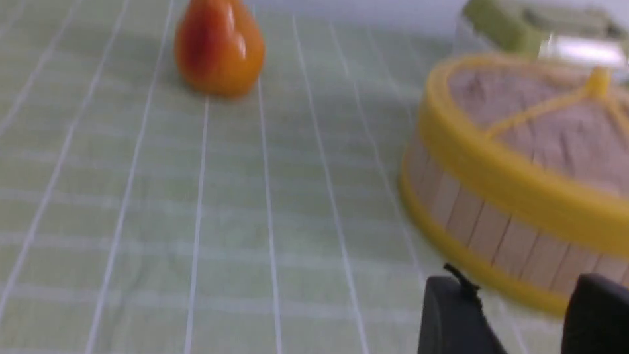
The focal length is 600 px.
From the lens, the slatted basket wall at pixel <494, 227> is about thirty-nine centimetres away.
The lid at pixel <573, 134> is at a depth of thirty-nine centimetres.
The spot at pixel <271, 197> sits forty-three centimetres from the camera.
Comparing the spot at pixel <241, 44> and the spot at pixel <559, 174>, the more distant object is the spot at pixel <241, 44>.
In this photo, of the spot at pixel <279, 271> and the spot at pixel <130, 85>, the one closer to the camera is the spot at pixel <279, 271>.
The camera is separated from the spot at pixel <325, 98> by fifty-nine centimetres.
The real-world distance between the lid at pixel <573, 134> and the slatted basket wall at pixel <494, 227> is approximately eight centimetres.
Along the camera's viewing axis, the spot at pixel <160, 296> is thirty-three centimetres out.
